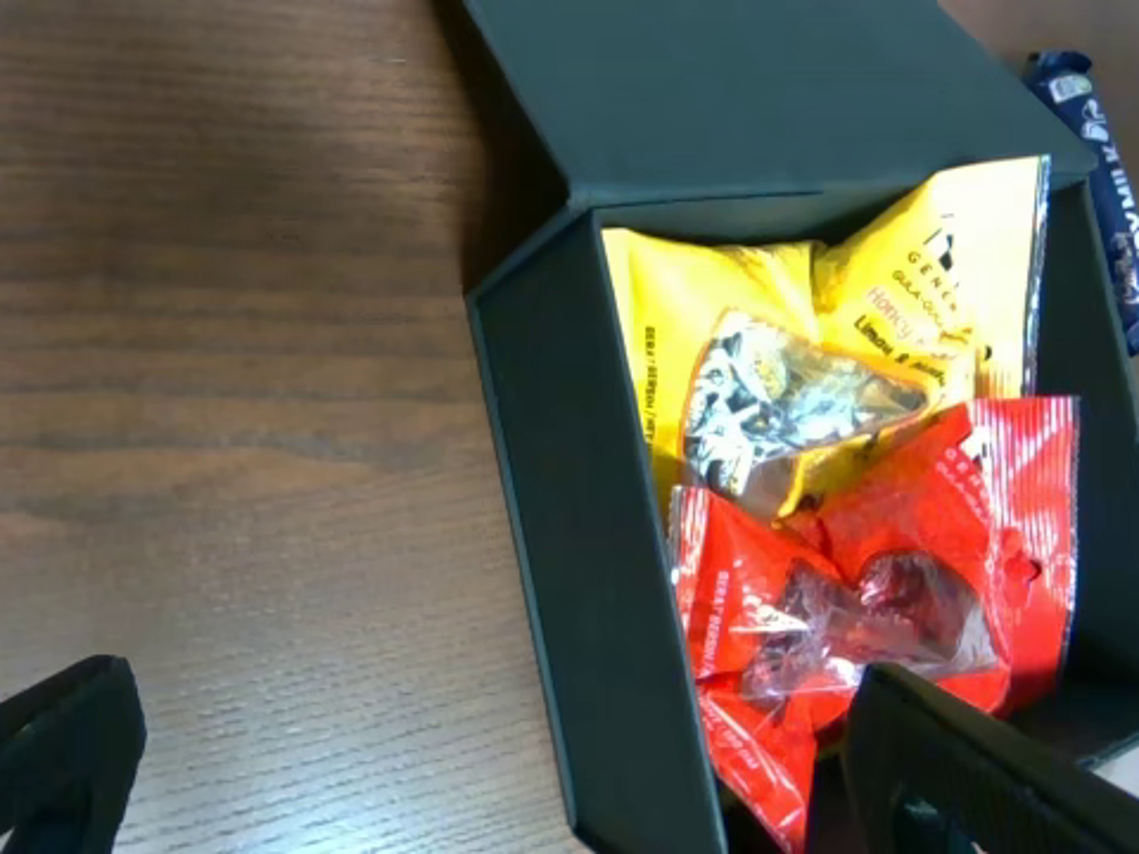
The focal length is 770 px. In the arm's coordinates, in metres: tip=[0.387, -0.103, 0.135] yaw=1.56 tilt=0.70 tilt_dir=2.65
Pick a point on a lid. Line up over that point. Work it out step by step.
Lid: pixel (696, 98)
Where the gripper would land: (304, 611)
Error right in the picture ≈ 0.093 m
Error up in the picture ≈ 0.147 m
Picture right, in the arm's axes = (cos(yaw), sin(yaw)) = (cos(1.56), sin(1.56)) = (0.011, 1.000)
Picture up, in the arm's axes = (-sin(yaw), cos(yaw)) = (-1.000, 0.011)
Move = error right · picture right + error up · picture up = 0.093 · (0.011, 1.000) + 0.147 · (-1.000, 0.011) = (-0.146, 0.095) m
New position = tip + move = (0.387, -0.103) + (-0.146, 0.095) = (0.241, -0.008) m
Distance to move = √((-0.146)² + 0.095²) = 0.174 m
Already lined up (within 0.02 m)? 0.174 ≥ 0.02, so no
